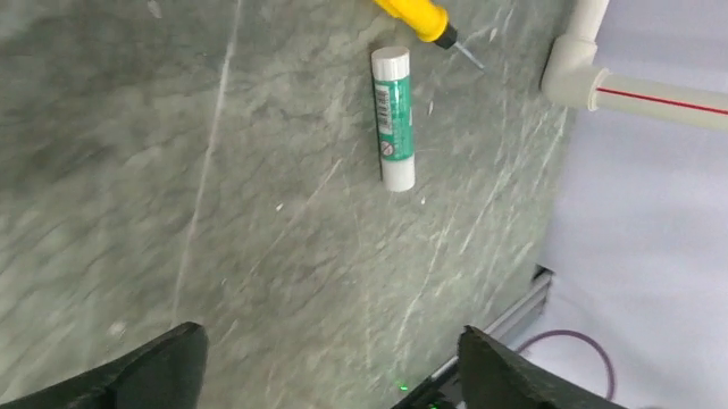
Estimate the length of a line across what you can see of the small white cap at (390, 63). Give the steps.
True size ≈ 2.0 cm
Endpoints: (371, 63), (409, 63)
Apparent size = 409 - 371 = 38 px
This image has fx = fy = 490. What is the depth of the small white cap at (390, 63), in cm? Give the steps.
Depth = focal length × true size / apparent size = 490 × 2.0 / 38 = 25.8 cm
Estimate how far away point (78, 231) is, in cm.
18.8
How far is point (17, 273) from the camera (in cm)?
17.8
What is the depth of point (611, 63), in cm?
51.4
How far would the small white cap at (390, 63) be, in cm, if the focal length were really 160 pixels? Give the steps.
Depth = focal length × true size / apparent size = 160 × 2.0 / 38 = 8.4 cm
